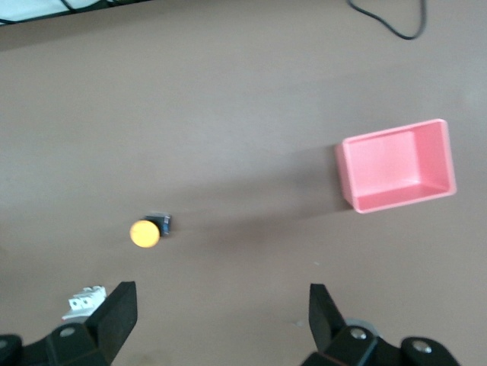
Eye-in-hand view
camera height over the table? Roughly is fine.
Around 488 mm.
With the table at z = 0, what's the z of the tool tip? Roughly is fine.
Around 330 mm.
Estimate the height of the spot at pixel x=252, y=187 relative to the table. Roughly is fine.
Around 0 mm.
